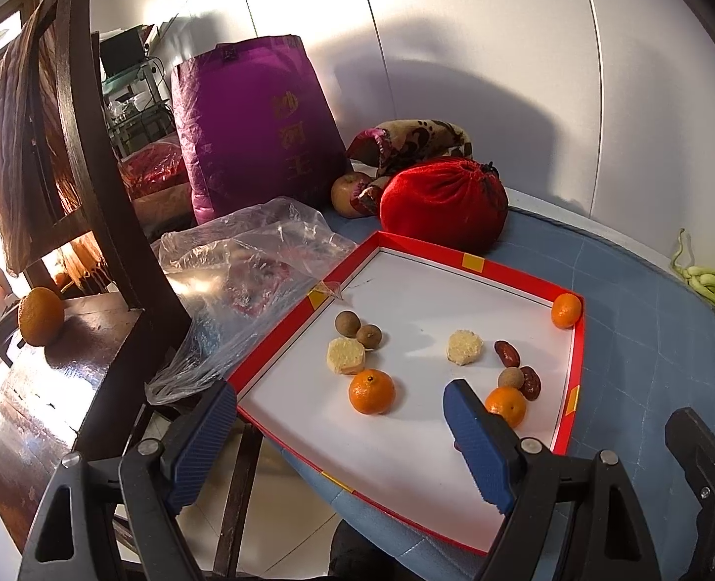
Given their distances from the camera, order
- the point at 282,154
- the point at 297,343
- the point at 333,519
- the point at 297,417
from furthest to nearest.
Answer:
the point at 333,519, the point at 282,154, the point at 297,343, the point at 297,417

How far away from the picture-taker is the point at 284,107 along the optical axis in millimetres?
364

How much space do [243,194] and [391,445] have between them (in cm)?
38.6

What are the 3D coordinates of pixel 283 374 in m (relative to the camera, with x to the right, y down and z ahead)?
(-0.066, 0.075, 0.260)

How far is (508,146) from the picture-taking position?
16.63 inches

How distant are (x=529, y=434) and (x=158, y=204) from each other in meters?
0.696

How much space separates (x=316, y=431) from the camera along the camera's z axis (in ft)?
0.717

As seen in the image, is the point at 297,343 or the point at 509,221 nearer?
the point at 297,343

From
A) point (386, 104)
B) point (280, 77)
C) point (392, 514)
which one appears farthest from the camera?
point (386, 104)

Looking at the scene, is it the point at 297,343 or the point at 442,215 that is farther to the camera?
the point at 442,215

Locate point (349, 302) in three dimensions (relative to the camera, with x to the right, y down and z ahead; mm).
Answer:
(-9, 12, 319)

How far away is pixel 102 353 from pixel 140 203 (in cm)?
40.1

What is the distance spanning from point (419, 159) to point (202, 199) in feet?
1.118

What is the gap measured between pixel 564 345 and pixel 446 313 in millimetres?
128

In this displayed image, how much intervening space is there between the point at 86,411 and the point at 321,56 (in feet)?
2.452

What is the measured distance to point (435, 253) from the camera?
0.343 metres

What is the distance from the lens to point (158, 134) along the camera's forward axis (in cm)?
101.3

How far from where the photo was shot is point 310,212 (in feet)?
1.380

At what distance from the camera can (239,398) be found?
24.2cm

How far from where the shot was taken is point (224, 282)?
1.165 feet

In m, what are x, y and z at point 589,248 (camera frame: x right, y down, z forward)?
(0.324, -0.061, 0.332)

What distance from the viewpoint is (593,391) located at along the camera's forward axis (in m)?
0.206

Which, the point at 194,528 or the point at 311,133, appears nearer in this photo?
the point at 311,133
